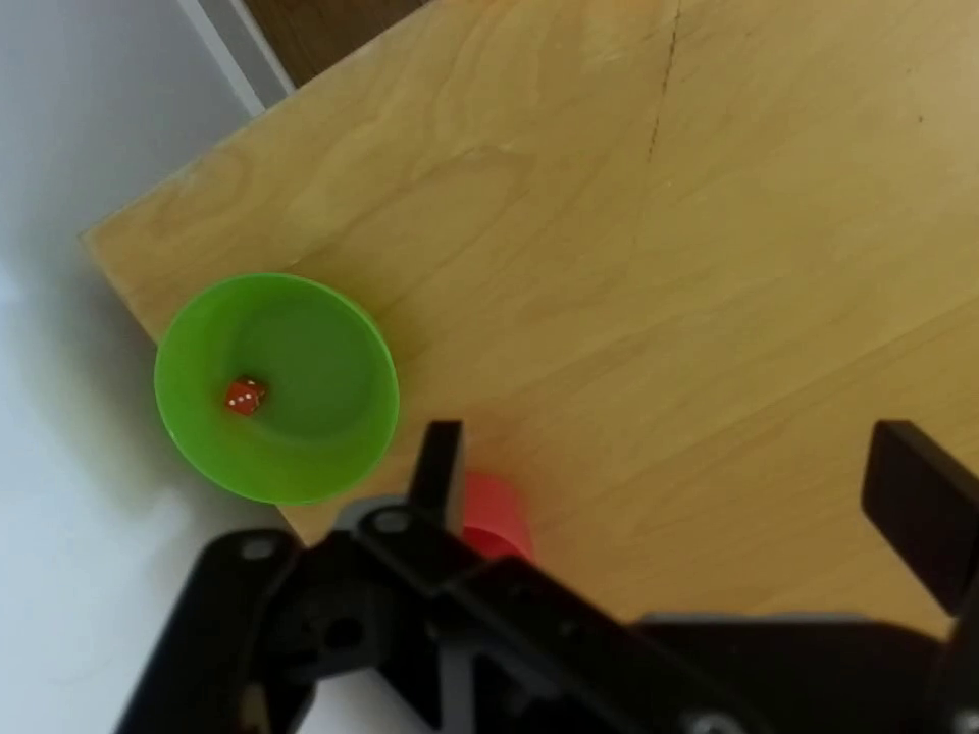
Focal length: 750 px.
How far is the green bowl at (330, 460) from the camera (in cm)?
38.1
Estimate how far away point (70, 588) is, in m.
0.36
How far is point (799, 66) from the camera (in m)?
0.36
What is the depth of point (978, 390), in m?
0.41
